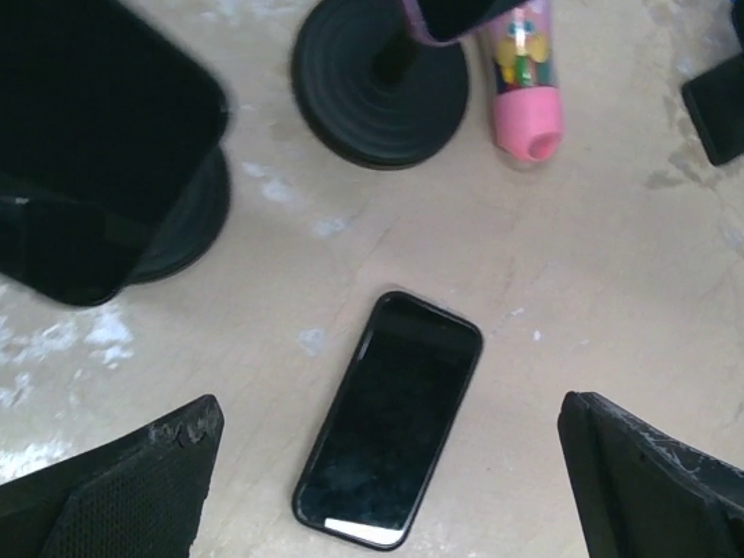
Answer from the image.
Input: To put the black stand seen at (378, 85) where the pink bottle is, should it go right or left in the photo? Format: JSON
Output: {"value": "right"}
Input: Moving the phone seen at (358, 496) toward the pink bottle: is that a move to the left or to the right in this view? Format: JSON
Output: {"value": "right"}
Input: The pink bottle remains still. In the picture, must the phone travel down or up to get to it? Format: JSON
Output: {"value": "up"}
Input: Vertical direction only, in the image: which way is the phone from the black stand seen at (378, 85), up or down? Format: JSON
Output: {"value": "down"}
